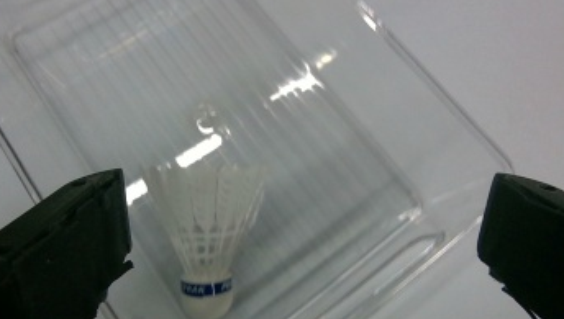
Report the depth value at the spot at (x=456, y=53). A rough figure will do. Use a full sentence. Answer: The estimated depth of the spot at (x=456, y=53) from the camera is 248mm.
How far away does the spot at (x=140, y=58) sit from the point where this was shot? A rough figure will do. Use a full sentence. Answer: Judging by eye, the spot at (x=140, y=58) is 233mm from the camera.
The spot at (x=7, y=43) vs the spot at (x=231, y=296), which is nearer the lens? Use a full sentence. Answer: When the spot at (x=7, y=43) and the spot at (x=231, y=296) are compared by distance to the camera, the closer is the spot at (x=231, y=296).
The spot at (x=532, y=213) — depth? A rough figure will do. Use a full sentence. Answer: The camera is separated from the spot at (x=532, y=213) by 73mm.
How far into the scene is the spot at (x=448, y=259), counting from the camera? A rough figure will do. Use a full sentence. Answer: The distance from the camera to the spot at (x=448, y=259) is 208mm.
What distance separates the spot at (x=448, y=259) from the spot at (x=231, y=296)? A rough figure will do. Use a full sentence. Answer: Between the spot at (x=448, y=259) and the spot at (x=231, y=296), the distance is 127mm.
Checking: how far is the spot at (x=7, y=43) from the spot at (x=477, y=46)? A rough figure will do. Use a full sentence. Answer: A string stretched from the spot at (x=7, y=43) to the spot at (x=477, y=46) would measure 318mm.
